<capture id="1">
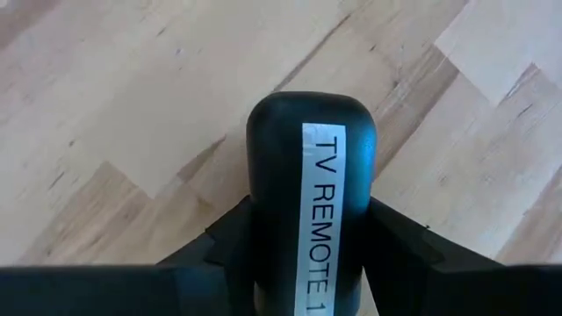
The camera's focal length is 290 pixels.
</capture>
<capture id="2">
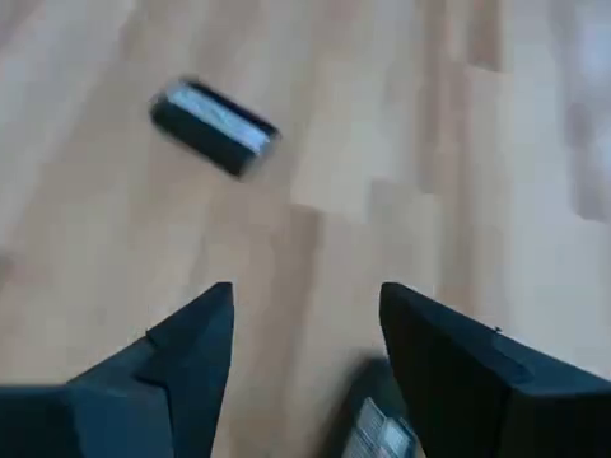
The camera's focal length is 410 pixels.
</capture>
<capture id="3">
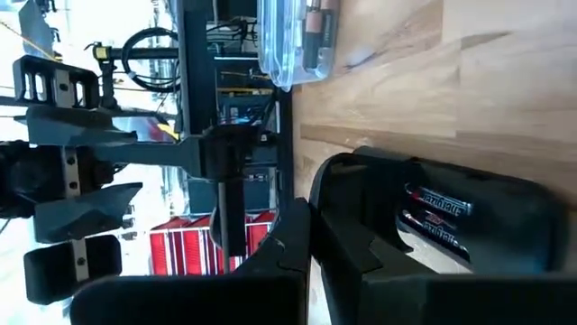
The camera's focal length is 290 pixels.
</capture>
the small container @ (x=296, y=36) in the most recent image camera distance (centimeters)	28.3
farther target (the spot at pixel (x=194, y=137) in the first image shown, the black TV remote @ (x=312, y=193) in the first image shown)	spot at pixel (x=194, y=137) in the first image shown
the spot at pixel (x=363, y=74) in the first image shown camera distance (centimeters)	11.0
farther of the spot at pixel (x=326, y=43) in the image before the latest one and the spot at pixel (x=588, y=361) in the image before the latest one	spot at pixel (x=326, y=43) in the image before the latest one
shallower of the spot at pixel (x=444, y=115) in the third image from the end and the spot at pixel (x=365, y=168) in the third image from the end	spot at pixel (x=365, y=168) in the third image from the end
